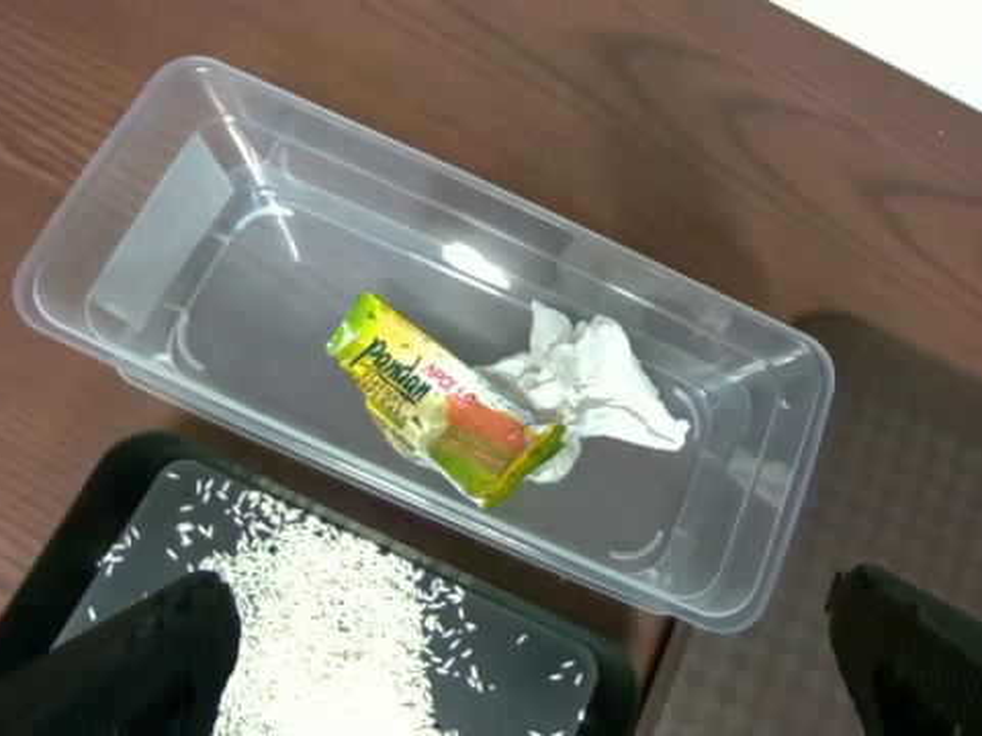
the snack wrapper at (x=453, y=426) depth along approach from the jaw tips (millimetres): 218
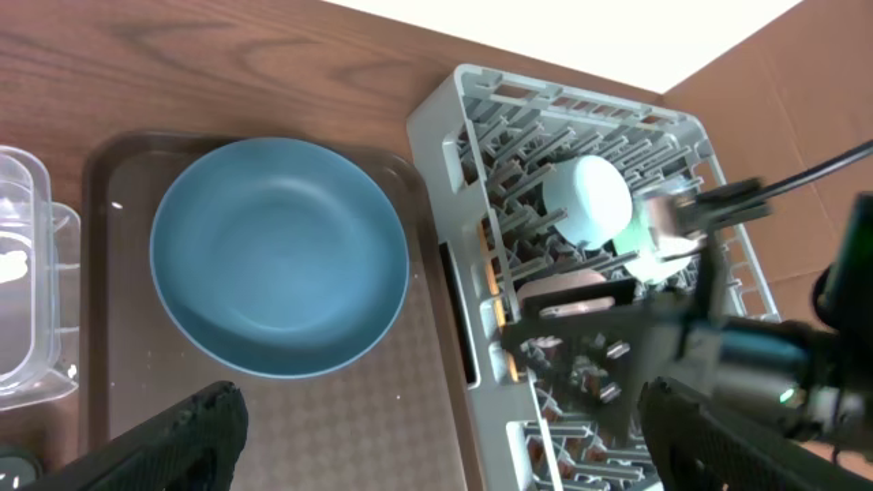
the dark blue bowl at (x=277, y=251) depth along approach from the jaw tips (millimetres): 282
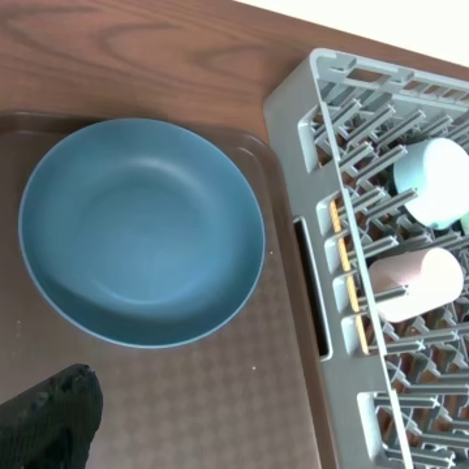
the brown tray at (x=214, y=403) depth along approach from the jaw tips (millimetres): 207
